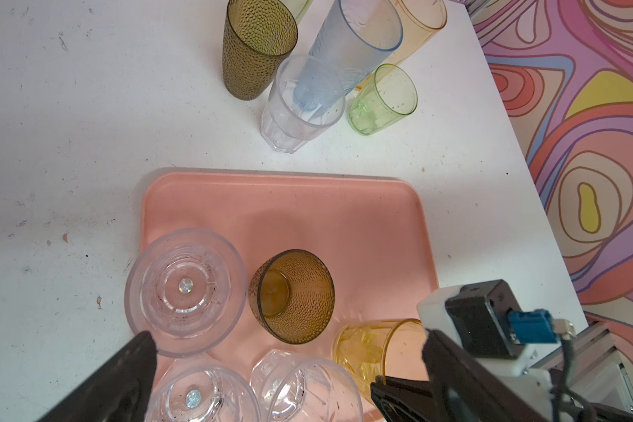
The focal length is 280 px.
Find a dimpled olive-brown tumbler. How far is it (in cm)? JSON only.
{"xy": [260, 29], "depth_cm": 32.5}
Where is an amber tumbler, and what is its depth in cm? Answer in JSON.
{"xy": [291, 285], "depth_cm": 31.3}
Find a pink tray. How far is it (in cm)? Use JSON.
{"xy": [356, 221], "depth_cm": 38.1}
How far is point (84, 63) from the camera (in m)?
0.301
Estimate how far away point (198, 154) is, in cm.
32.4
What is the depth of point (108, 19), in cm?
32.4
